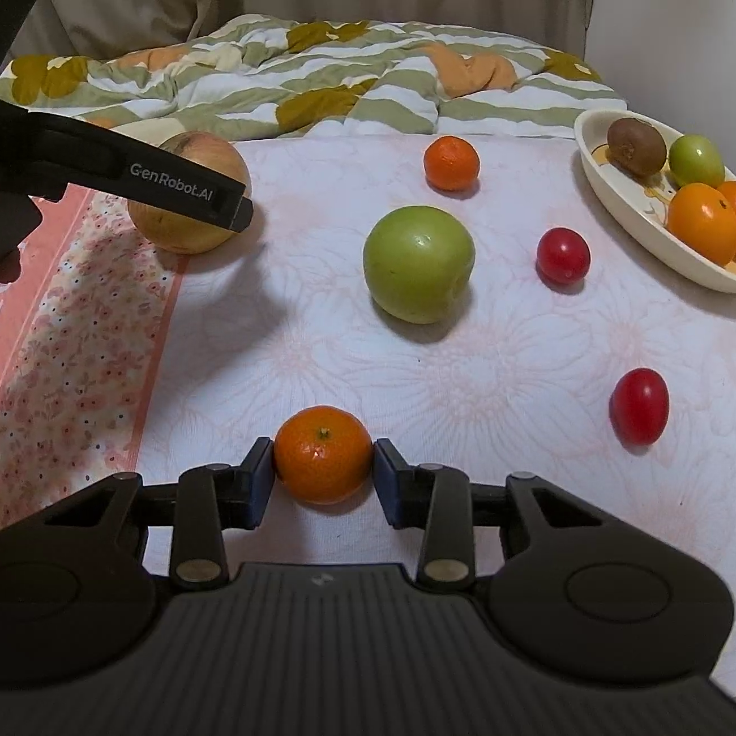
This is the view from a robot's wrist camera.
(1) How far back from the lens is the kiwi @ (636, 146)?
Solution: 224 millimetres
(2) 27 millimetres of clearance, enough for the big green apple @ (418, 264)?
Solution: no
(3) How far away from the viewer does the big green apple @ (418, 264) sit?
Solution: 167 millimetres
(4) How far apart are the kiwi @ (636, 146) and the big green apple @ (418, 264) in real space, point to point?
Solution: 237 millimetres
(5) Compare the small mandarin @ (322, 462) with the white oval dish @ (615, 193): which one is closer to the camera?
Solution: the small mandarin
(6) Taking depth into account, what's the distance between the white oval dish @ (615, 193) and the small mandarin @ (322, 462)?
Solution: 229 millimetres
